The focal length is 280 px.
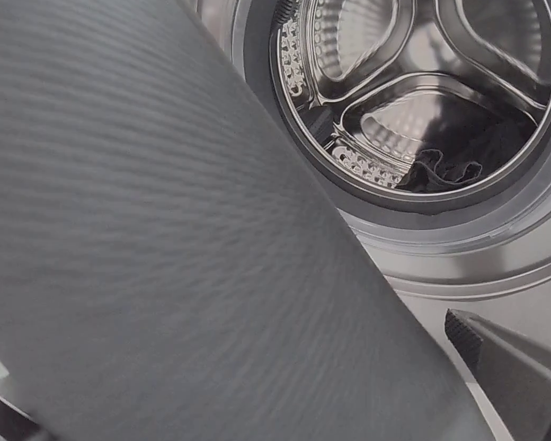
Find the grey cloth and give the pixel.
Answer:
(117, 192)

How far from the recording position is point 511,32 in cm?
25.8

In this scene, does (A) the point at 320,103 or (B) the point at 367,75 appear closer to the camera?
(B) the point at 367,75

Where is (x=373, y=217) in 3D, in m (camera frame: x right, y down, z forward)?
(0.107, -0.002, 0.291)

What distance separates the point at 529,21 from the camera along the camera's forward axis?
23.6cm

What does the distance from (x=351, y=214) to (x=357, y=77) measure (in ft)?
1.05

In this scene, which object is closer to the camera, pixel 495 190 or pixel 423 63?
pixel 495 190

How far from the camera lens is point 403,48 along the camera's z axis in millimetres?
361

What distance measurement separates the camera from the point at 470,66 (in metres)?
0.32

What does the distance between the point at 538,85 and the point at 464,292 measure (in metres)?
0.35

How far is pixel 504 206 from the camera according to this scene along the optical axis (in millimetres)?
177

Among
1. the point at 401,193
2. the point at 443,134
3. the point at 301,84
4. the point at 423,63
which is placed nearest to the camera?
the point at 401,193

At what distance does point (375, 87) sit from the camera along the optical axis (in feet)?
1.47

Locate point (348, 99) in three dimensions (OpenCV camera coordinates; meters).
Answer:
(0.146, -0.241, 0.505)

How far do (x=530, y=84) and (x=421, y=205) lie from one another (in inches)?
11.60

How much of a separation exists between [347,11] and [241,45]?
0.31 metres

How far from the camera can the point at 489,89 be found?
32.2 cm

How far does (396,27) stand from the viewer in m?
0.35
